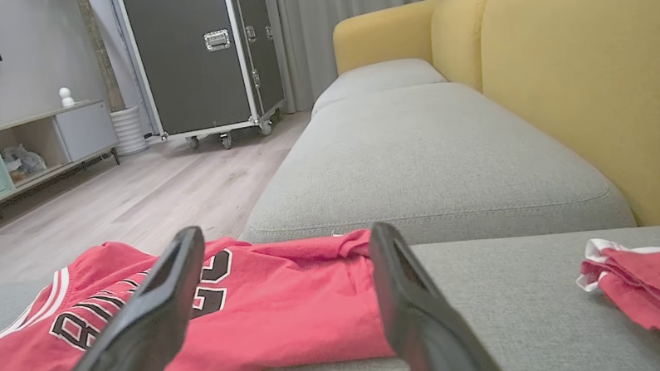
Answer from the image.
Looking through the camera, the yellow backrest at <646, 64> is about 0.57 meters away.
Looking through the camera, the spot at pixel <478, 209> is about 0.58 meters away.
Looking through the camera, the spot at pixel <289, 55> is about 3.53 meters away.
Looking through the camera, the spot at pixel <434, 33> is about 2.43 meters away.
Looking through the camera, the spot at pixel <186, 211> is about 1.73 meters away.
